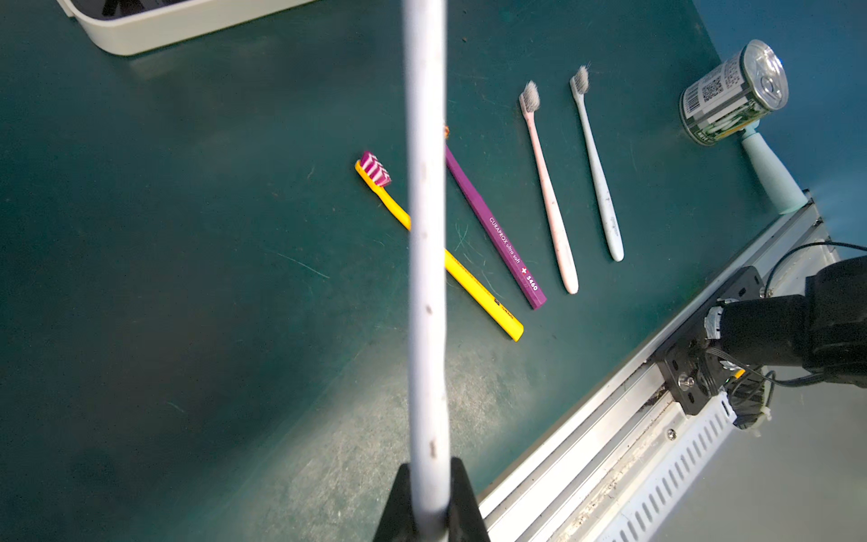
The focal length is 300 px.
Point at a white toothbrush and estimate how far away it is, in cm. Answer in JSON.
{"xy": [425, 234], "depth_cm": 6.4}
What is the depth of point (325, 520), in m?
0.191
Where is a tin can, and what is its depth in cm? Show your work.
Position in the image: (732, 91)
Endpoints: (713, 69), (752, 122)
Size in pixels = √((752 − 713)² + (122 − 69)²) = 66 px
Real size ≈ 6.9 cm
Depth = focal length × real size / size in pixels = 300 × 6.9 / 66 = 31.4 cm
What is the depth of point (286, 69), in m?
0.217
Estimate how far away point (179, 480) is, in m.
0.170
